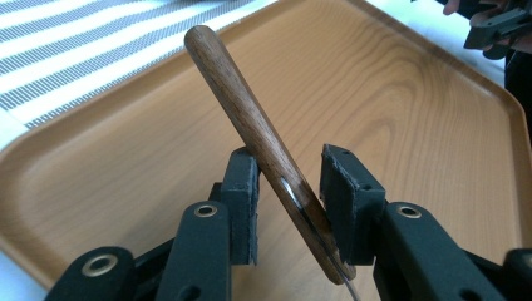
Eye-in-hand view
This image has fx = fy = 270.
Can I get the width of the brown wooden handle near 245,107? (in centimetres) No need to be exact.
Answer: 1
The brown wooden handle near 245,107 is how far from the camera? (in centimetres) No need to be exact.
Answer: 9
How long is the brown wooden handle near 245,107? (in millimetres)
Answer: 93
